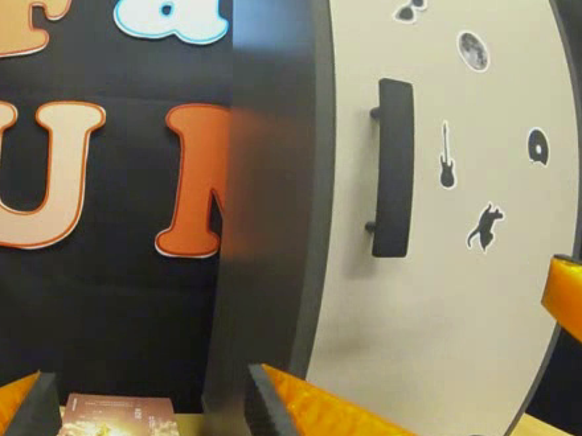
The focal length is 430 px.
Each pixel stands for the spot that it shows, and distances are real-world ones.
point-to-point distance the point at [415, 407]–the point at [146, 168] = 58.7 cm.
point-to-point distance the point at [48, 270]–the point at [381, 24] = 66.2 cm.
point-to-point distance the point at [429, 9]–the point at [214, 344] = 55.8 cm.
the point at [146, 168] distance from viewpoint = 69.1 cm.
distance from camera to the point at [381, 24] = 33.9 cm.
